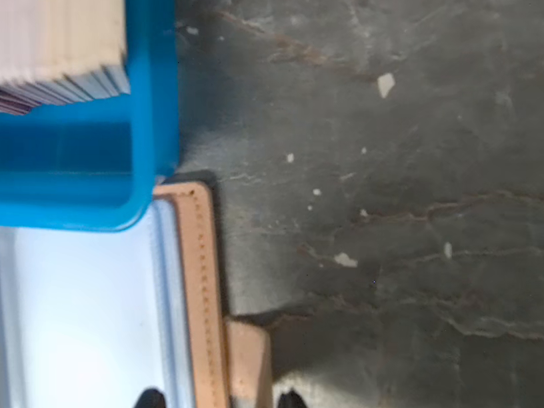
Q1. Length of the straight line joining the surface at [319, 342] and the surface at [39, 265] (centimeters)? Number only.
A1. 9.8

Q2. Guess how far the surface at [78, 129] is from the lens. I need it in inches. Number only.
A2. 5.7

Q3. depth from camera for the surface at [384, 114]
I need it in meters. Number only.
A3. 0.129

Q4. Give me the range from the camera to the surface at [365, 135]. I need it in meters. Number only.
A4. 0.130

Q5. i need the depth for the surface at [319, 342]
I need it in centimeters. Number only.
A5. 14.0

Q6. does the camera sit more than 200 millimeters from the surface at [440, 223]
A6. No

